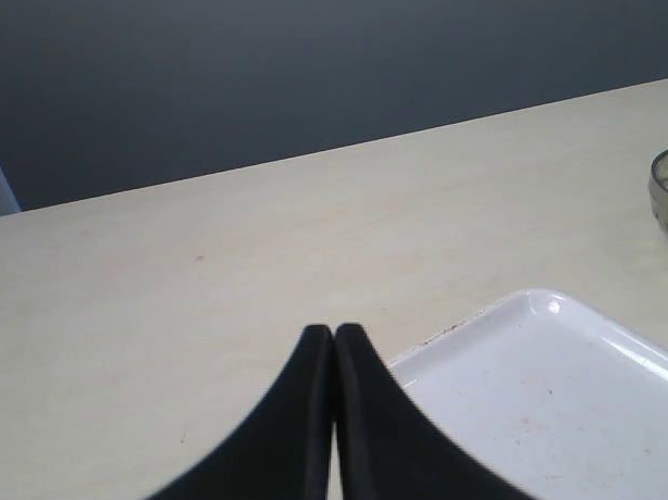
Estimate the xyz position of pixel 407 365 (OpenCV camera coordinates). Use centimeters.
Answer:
(4.9, 7.6, 36.0)

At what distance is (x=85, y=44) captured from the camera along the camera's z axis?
0.78m

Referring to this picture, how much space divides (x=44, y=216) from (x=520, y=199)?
1.784 feet

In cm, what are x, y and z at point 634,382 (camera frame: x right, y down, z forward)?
(18.5, 8.1, 34.0)

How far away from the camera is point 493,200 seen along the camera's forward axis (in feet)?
1.78

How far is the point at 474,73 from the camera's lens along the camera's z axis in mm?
933

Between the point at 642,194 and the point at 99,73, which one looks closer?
the point at 642,194

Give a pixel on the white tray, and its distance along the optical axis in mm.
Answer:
(545,399), 337 mm

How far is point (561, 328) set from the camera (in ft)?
1.26

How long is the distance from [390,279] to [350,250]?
0.200 feet

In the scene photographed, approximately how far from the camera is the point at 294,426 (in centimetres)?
7.7

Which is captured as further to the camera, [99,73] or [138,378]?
[99,73]

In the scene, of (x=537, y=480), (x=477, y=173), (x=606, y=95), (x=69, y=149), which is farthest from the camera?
(x=69, y=149)

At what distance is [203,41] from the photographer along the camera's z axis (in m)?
0.80

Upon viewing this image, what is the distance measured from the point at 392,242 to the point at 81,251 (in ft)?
1.06

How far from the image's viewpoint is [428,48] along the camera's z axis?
886mm

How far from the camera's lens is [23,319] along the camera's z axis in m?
0.47

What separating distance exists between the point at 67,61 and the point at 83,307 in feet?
1.60
